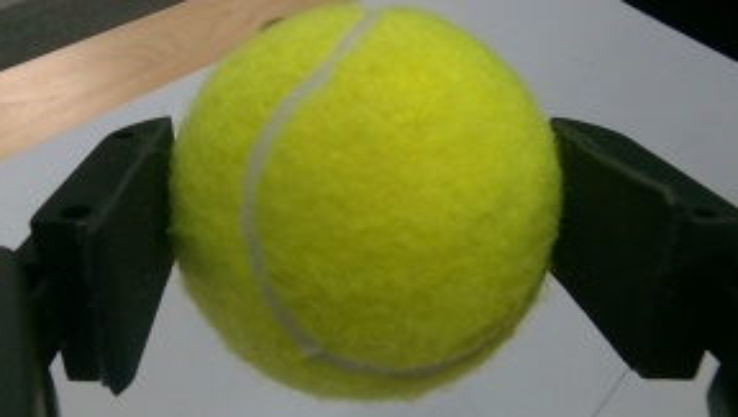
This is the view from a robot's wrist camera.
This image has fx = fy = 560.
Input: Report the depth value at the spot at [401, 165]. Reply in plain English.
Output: The depth is 8.3cm.
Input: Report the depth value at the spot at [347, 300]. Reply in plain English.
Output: The depth is 8.6cm.
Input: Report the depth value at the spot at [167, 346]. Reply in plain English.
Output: The depth is 23.9cm.
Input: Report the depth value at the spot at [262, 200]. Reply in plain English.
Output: The depth is 8.5cm.
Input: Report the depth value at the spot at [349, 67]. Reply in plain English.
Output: The depth is 8.5cm.
